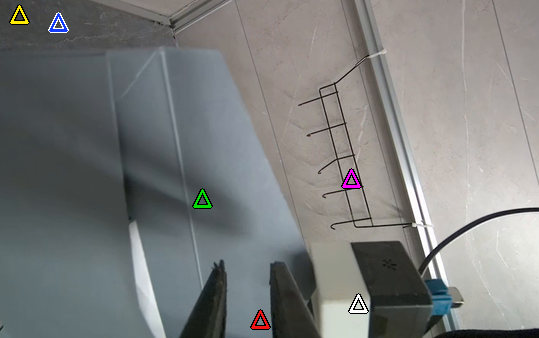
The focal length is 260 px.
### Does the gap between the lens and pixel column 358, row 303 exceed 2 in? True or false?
True.

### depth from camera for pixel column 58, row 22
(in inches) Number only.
15.2

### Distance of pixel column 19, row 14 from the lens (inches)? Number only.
13.2

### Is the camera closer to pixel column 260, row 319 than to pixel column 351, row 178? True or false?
True.

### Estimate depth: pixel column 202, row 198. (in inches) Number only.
4.4

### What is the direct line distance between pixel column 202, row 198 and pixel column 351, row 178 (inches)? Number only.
24.0

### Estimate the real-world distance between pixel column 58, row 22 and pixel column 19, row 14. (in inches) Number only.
2.2

